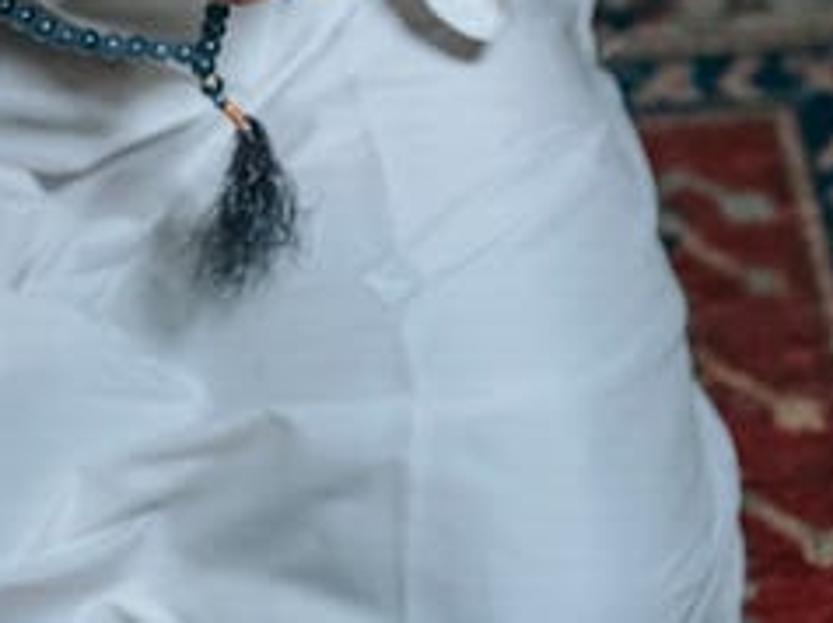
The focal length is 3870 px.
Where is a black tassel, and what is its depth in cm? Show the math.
Location: (246, 215)
Opposite edges: (229, 295), (257, 120)
Span in pixels = √((257 − 229)² + (295 − 120)²) = 177 px
Actual span ≈ 6.4 cm
Depth = focal length × actual span ÷ span in pixels = 3870 × 6.4 ÷ 177 = 139.9 cm
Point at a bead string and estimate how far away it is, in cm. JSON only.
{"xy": [253, 159], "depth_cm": 138.9}
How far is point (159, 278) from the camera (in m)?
1.45
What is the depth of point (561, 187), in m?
1.45
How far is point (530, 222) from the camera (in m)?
1.44
